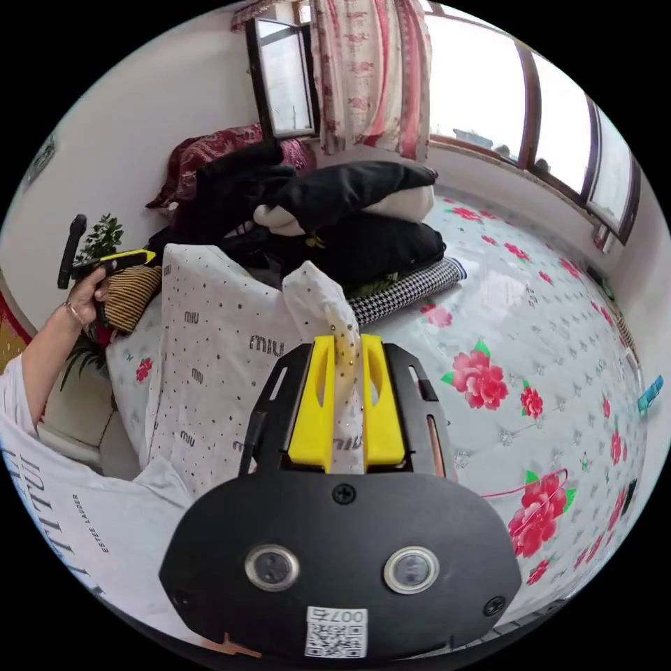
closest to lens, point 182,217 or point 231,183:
point 231,183
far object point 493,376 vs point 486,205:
point 486,205
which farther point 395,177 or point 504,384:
point 504,384
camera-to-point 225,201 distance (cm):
34.1
